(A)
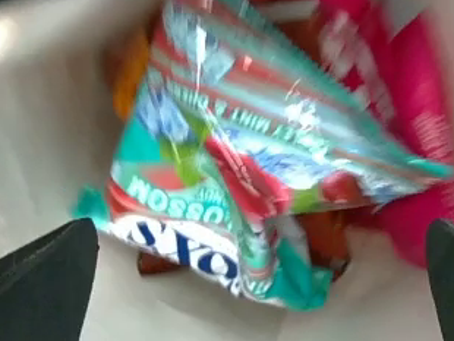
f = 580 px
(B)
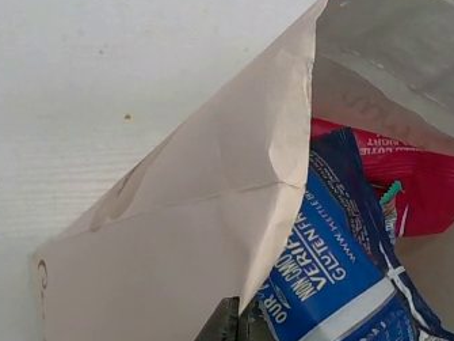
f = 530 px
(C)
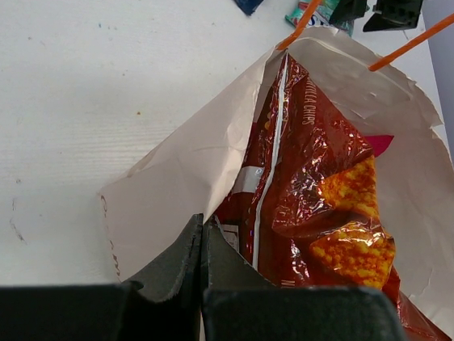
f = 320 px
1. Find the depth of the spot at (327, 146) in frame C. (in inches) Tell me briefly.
About 6.3 in.
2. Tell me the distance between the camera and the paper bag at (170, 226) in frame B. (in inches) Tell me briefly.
It's roughly 6.6 in from the lens.
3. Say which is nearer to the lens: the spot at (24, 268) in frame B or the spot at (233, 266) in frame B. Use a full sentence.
The spot at (233, 266) in frame B is closer to the camera.
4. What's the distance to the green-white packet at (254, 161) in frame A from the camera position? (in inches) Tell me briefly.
Approximately 9.7 in.
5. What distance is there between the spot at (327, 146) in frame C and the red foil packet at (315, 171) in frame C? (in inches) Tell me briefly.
Straight line: 0.6 in.
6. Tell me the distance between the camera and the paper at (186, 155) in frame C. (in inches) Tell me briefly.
Maybe 6.0 in.
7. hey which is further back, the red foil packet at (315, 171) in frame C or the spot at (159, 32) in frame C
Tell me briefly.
The spot at (159, 32) in frame C is further.
